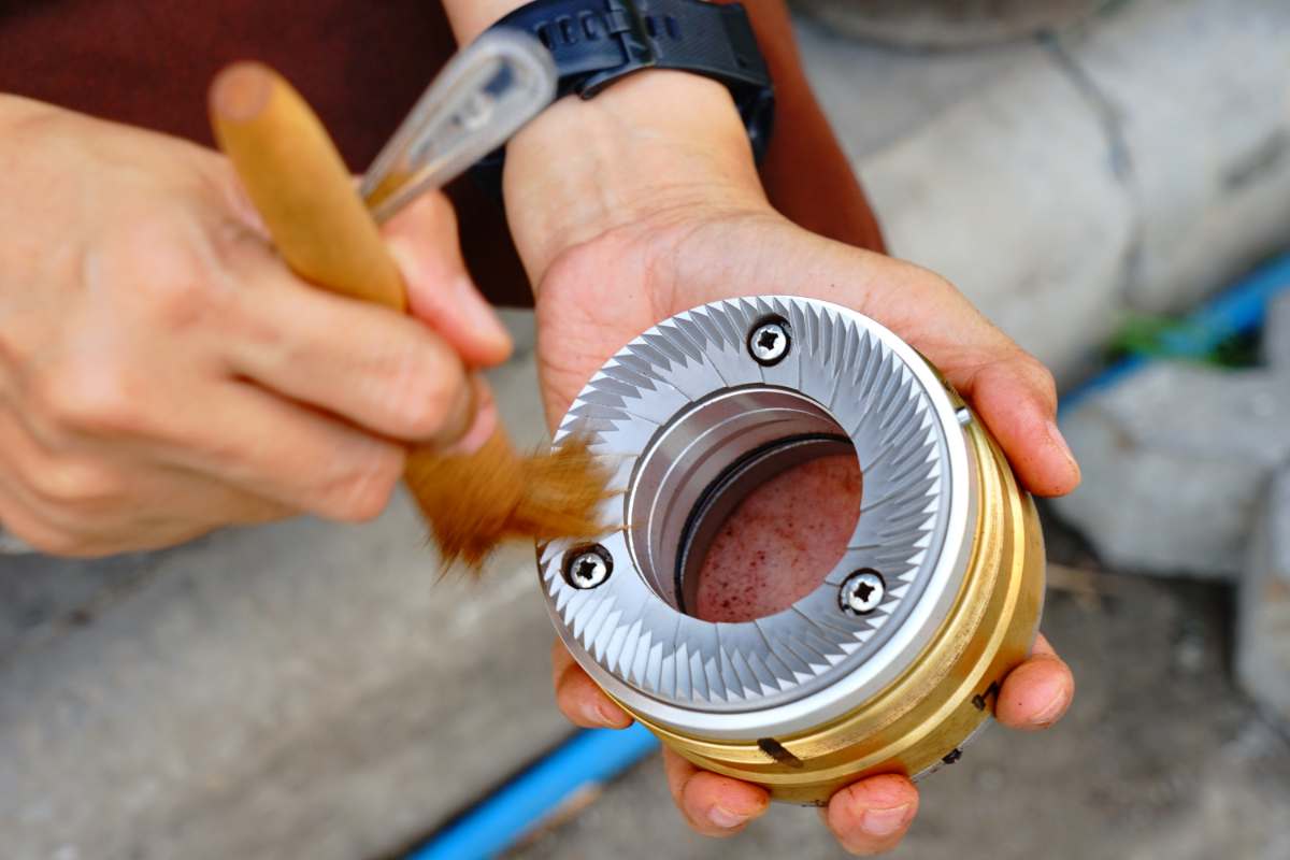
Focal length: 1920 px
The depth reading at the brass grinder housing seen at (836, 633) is 17 inches.
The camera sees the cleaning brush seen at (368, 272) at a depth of 16 inches.
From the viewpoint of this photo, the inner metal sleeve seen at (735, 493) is 20 inches away.
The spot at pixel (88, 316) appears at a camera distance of 16 inches.
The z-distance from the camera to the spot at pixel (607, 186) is 22 inches.
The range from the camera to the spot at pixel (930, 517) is 17 inches.
